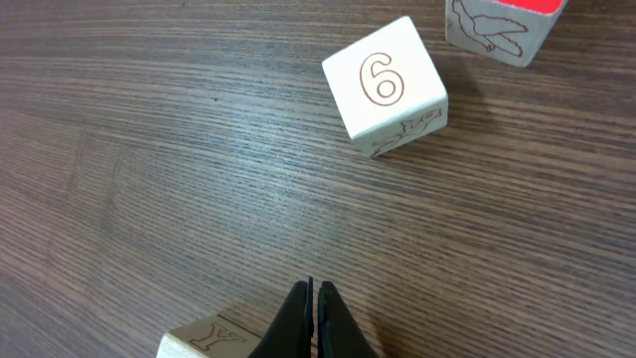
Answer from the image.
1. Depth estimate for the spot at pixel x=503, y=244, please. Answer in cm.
Looks like 10.7 centimetres.
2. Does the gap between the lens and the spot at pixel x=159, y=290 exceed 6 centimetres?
Yes.
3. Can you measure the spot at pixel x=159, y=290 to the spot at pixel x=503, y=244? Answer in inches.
approx 6.0 inches
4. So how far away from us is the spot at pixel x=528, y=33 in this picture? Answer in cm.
Roughly 9.3 centimetres from the viewpoint.
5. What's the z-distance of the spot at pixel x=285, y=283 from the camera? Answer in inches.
5.2 inches, roughly.
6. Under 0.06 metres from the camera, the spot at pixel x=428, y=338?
No.
